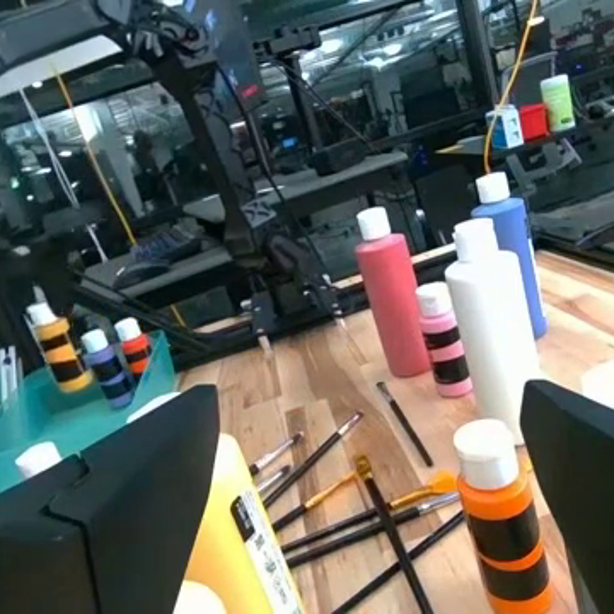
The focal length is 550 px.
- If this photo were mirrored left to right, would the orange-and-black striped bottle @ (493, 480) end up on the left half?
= yes
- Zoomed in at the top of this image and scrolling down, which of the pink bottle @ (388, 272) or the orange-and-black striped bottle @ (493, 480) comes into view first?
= the pink bottle
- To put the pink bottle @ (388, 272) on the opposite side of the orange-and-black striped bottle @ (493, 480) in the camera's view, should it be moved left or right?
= right
